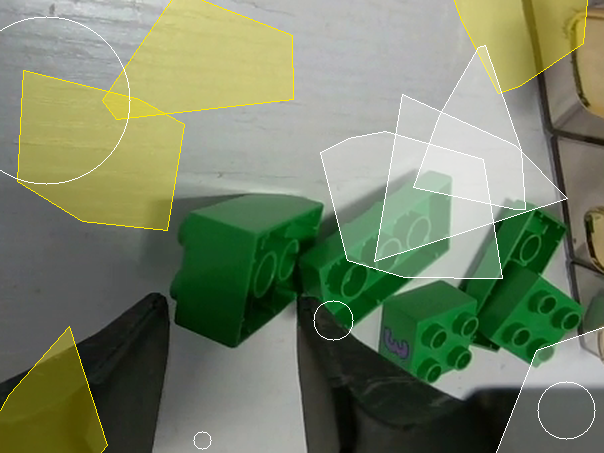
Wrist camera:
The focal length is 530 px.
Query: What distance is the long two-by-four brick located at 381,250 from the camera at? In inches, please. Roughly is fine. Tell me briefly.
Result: 7 in, roughly.
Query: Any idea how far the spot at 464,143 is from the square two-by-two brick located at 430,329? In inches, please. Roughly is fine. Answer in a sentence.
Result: That's roughly 3 in.
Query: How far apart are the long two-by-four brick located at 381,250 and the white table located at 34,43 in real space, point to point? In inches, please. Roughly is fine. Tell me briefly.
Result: About 4 in apart.
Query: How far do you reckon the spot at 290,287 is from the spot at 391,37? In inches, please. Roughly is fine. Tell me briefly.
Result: Close to 3 in.
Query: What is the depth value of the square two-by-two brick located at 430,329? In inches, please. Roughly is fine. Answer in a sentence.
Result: It's roughly 8 in from the lens.
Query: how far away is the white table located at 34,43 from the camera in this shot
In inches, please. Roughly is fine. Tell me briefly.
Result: Around 4 in.
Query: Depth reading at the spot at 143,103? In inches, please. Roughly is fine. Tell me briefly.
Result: Approximately 5 in.
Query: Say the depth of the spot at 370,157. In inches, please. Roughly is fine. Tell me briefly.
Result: Approximately 7 in.
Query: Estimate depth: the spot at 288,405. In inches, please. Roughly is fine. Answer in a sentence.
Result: I'd estimate 8 in.
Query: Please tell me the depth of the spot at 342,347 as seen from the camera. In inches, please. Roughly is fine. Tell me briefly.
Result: Around 4 in.
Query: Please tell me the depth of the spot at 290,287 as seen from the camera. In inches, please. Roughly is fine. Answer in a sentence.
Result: It's roughly 6 in from the lens.
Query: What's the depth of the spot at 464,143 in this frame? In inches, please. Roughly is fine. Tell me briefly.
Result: Estimated at 8 in.
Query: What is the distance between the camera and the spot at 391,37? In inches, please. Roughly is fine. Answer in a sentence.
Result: I'd say 7 in.
